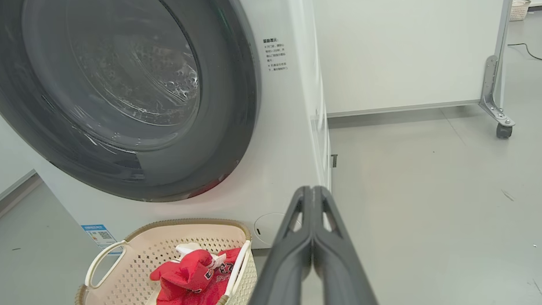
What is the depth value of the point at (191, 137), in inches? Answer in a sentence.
Seen from the camera, the point at (191, 137) lies at a depth of 19.1 inches.
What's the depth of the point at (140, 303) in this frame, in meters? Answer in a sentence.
The point at (140, 303) sits 0.570 meters from the camera.
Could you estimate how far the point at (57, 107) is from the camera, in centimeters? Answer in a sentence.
The range from the camera to the point at (57, 107) is 53.3 centimeters.
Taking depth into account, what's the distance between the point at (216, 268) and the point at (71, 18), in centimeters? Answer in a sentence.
From the point at (216, 268) to the point at (71, 18) it is 47.8 centimeters.
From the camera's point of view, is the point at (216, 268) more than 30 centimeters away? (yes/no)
yes
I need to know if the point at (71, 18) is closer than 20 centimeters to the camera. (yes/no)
no
